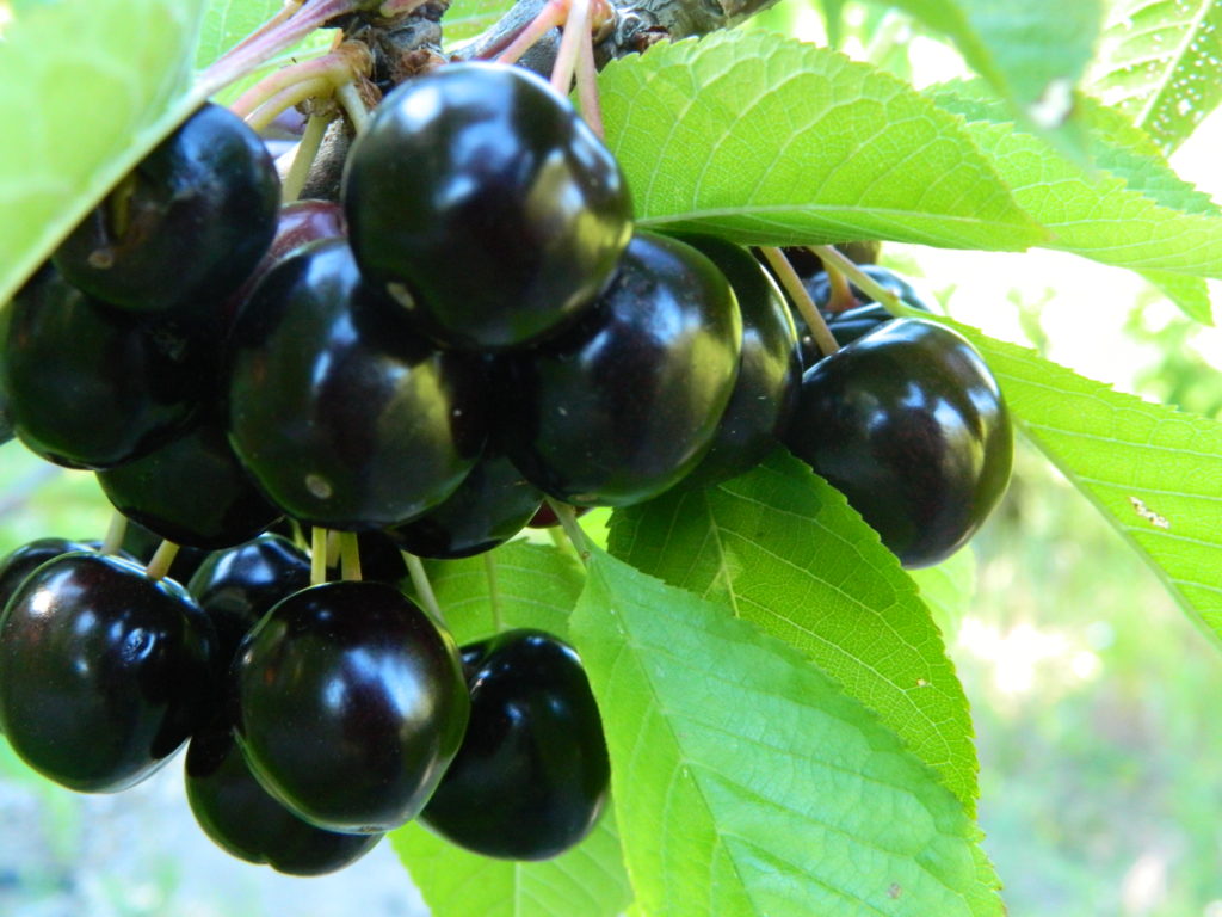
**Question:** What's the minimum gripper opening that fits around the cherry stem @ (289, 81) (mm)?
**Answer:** About 2 mm across.

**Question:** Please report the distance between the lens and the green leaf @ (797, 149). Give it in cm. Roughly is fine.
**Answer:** About 17 cm.

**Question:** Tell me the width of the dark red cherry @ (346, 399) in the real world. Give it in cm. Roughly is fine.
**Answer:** Close to 2 cm.

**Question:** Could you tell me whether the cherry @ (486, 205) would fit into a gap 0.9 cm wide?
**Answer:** Nope

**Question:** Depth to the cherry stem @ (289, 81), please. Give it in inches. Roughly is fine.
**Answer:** I'd estimate 7 in.

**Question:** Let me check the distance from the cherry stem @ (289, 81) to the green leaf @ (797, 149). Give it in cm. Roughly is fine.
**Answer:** Best guess: 5 cm.

